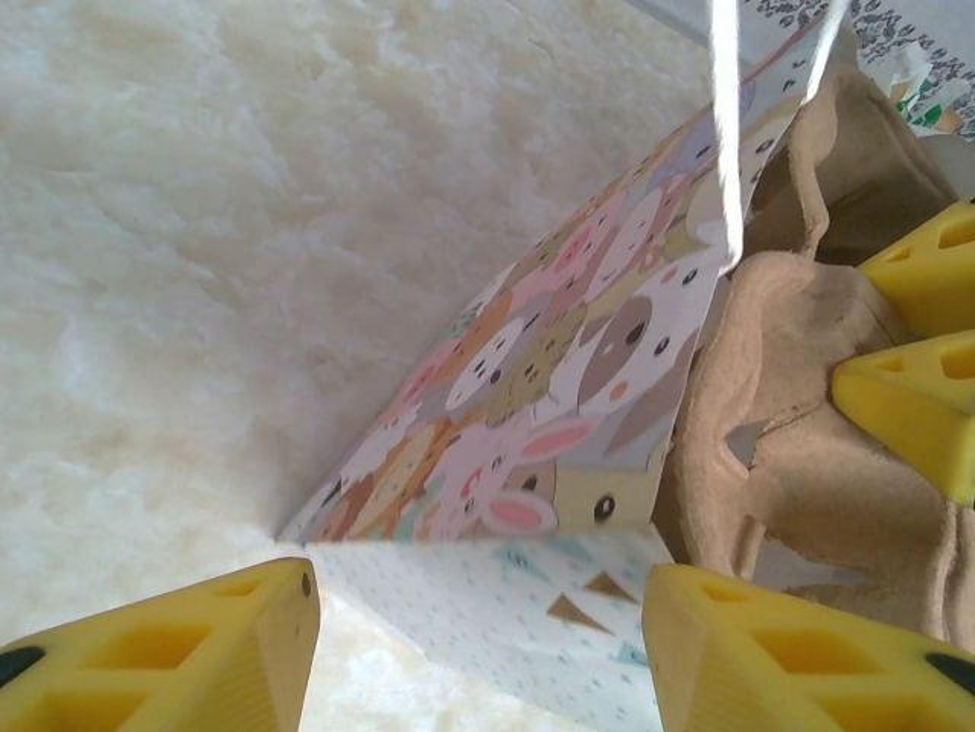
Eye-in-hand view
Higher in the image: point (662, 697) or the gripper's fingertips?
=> the gripper's fingertips
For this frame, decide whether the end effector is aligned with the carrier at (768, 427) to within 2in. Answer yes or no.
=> no
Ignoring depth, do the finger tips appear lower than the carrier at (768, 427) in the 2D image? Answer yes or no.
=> yes
